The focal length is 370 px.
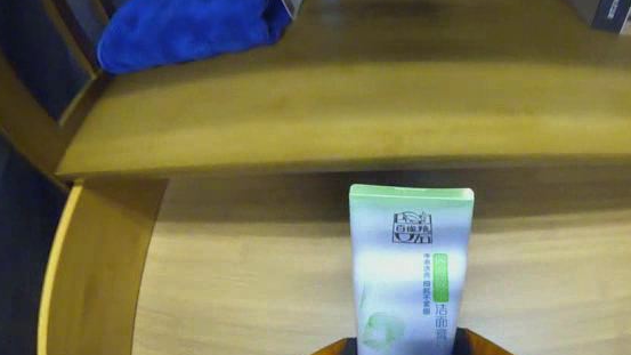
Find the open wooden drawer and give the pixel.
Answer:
[577,306]

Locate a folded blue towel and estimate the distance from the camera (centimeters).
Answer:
(201, 3), 24.7 centimeters

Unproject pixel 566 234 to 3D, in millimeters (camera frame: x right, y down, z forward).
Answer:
(202, 53, 251)

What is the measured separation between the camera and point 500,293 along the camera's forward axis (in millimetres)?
239

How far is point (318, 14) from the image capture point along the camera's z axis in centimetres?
30.3

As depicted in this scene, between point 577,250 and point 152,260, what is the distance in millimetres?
381

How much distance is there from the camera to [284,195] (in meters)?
0.338

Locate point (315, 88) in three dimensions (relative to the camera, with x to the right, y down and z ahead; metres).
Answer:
(-0.002, -0.065, 0.234)

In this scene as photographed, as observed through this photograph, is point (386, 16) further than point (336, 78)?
Yes

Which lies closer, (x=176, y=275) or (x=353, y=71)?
(x=353, y=71)

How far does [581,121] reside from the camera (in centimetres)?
17.4

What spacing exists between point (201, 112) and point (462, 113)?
16.8cm

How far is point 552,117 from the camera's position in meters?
0.180

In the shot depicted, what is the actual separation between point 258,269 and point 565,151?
24.5 cm

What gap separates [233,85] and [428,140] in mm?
146

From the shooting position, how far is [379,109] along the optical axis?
0.210 meters

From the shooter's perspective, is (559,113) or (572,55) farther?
(572,55)

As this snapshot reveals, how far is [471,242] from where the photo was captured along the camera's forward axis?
269mm

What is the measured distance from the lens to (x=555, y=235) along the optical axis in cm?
25.4
